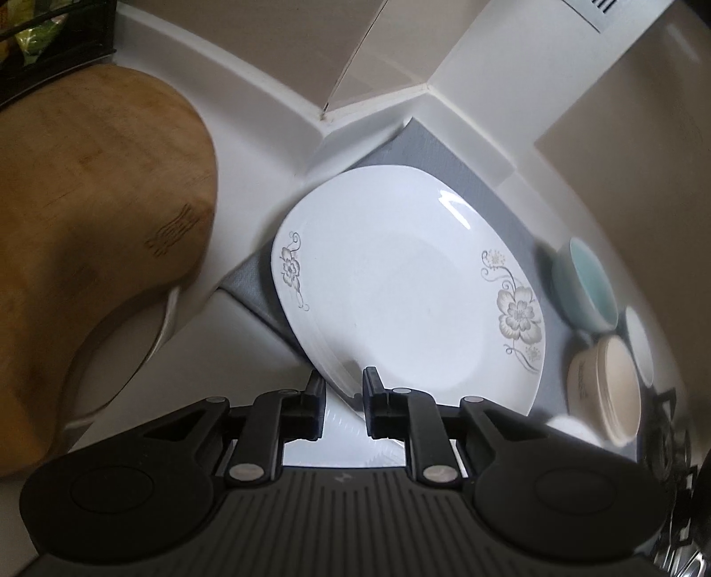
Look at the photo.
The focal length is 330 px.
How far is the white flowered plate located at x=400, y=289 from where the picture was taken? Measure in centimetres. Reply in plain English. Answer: Looks like 21.8cm.
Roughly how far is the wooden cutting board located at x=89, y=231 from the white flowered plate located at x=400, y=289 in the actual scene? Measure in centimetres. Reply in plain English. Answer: Somewhere around 20.1cm.
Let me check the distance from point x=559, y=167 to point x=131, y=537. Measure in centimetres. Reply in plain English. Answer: Around 62.0cm.
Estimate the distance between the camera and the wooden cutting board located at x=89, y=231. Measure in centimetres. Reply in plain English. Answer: Somewhere near 14.7cm.
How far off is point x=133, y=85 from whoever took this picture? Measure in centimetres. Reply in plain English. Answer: Estimated at 20.6cm.
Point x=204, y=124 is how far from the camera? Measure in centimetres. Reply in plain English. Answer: Looks like 22.2cm.
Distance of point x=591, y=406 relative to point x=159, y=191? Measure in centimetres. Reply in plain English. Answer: Around 40.7cm.
